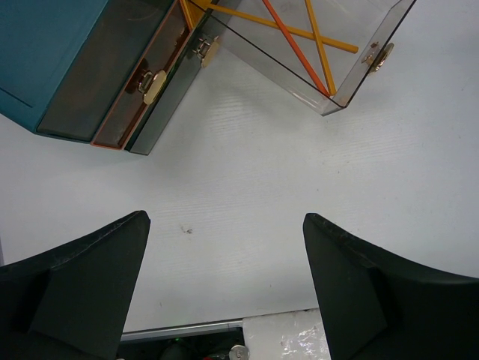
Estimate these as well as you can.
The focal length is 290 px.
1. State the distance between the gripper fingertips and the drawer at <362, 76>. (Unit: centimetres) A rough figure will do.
~24 centimetres
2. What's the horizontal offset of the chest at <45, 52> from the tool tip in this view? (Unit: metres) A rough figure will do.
left 0.12 metres
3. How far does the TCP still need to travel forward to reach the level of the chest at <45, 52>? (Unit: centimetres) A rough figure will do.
~11 centimetres
